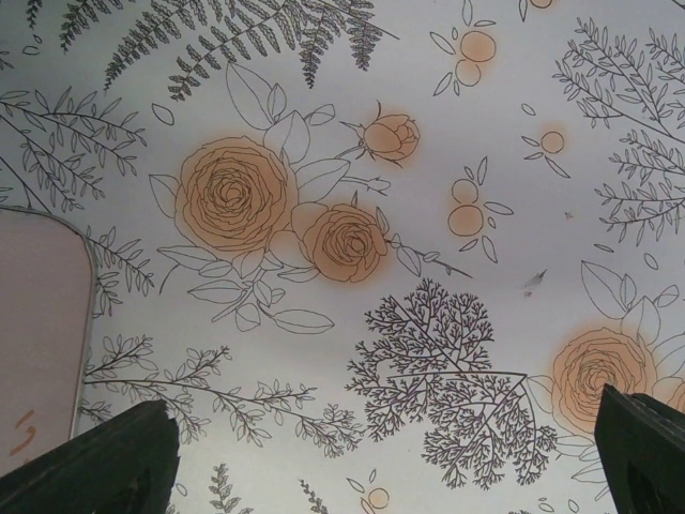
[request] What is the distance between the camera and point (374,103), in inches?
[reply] 6.3 inches
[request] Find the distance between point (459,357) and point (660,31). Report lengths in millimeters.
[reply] 140 millimeters
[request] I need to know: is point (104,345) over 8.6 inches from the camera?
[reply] no
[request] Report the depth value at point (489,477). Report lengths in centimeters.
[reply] 16.0 centimeters
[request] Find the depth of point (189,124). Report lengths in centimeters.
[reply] 16.0 centimeters
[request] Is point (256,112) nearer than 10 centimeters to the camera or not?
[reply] no
